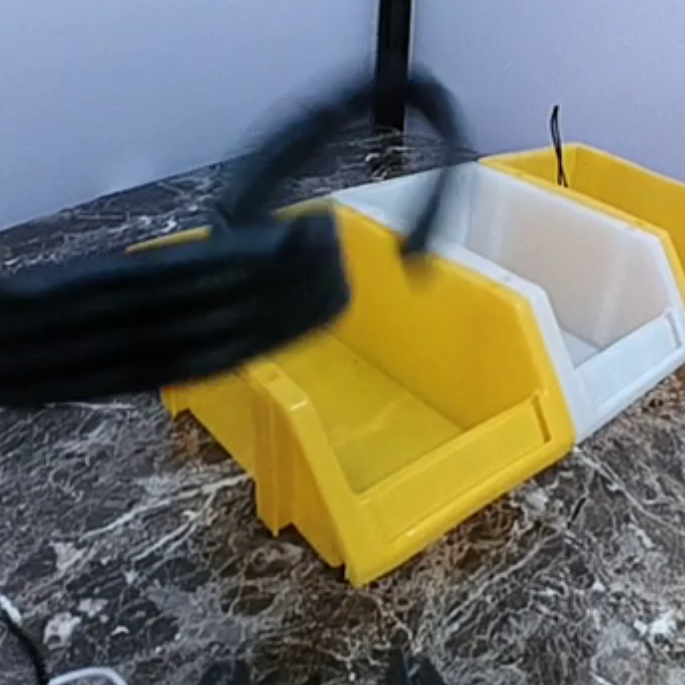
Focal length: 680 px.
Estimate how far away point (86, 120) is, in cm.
58.2
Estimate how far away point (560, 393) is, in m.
0.269
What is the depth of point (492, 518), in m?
0.273
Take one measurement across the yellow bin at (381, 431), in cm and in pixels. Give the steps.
True size ≈ 13.6 cm
Opposite edges: (268, 527), (493, 283)
Size in the image = √((493 - 268)² + (527 - 283)²) = 332 px
